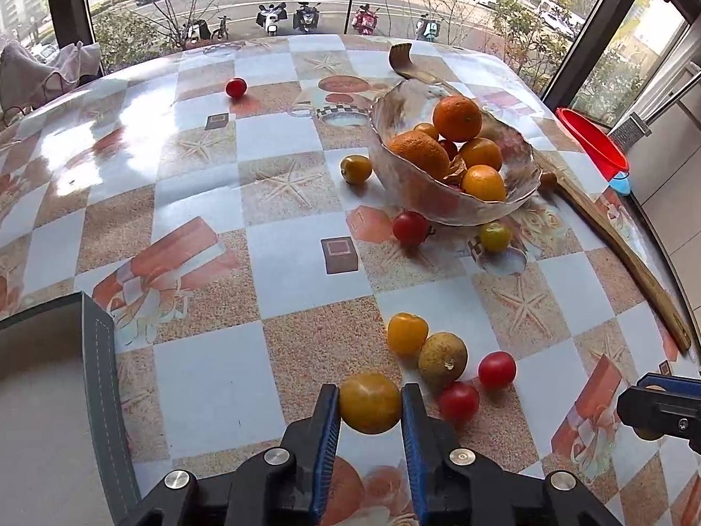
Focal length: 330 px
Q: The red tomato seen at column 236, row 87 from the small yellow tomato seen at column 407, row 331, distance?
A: about 10.5 inches
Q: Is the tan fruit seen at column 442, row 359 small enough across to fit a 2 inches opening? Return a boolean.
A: true
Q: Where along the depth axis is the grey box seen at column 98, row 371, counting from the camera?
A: about 4.8 inches
